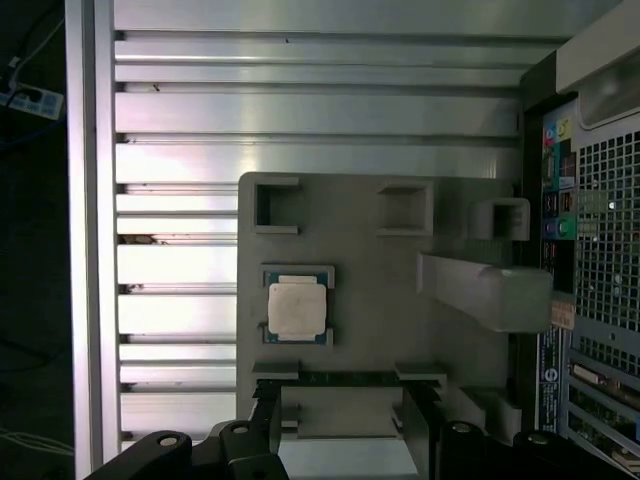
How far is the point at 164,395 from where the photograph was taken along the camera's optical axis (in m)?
0.316

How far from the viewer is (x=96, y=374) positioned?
0.313 metres

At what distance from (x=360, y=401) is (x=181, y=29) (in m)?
0.324

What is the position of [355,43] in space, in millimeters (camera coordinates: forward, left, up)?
(310, -28, 159)

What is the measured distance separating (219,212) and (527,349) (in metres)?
0.266

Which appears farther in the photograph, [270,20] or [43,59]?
[43,59]

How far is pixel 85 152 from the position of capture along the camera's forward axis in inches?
11.99

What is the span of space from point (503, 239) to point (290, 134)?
0.596 feet

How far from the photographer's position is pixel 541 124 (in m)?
0.298

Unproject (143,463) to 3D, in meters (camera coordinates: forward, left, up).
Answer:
(0.088, 0.040, -0.049)

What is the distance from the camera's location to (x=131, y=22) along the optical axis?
302mm

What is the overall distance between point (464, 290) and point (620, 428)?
0.137 m

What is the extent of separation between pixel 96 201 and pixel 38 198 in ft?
3.240

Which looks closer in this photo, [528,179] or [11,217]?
[528,179]

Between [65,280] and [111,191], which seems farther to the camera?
[65,280]

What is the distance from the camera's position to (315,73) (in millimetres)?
309

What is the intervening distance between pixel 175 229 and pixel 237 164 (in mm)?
71

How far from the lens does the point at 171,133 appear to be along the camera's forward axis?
1.012ft

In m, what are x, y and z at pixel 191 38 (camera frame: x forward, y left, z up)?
(0.305, 0.100, 0.161)

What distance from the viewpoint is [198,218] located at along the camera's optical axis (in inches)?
12.26

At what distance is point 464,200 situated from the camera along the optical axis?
12.23 inches
